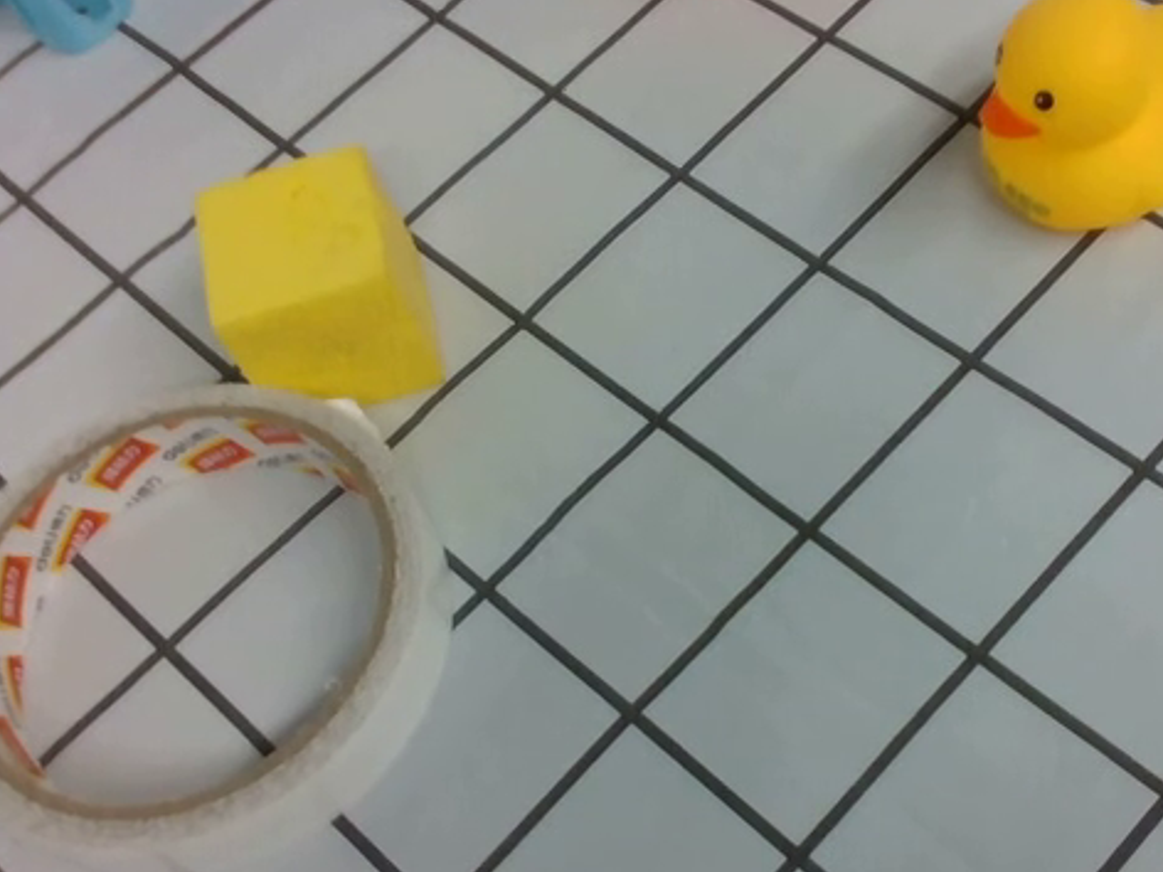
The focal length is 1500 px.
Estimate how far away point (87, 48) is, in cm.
35.9
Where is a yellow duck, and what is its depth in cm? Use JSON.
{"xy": [1107, 112], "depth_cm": 27.0}
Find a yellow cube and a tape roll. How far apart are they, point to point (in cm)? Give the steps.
Yellow cube: pixel (319, 304), depth ≈ 27.2 cm
Tape roll: pixel (225, 427), depth ≈ 28.5 cm
Gap in the image plane ≈ 3.0 cm
Depth gap = 28.5 − 27.2 = 1.3 cm
Straight-line distance = √(gap in the image plane² + depth gap²) = √(3.0² + 1.3²) = 3.3 cm
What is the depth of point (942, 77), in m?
0.32
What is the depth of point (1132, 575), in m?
0.26
